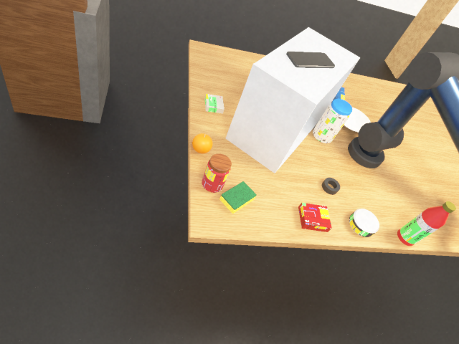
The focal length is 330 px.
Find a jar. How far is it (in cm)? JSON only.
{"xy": [216, 173], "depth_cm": 89.1}
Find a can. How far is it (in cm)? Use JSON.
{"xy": [363, 223], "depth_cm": 99.6}
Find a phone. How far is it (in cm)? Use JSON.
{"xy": [310, 59], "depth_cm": 97.6}
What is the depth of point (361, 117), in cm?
138.6
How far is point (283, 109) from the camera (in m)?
0.919
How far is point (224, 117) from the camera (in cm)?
117.5
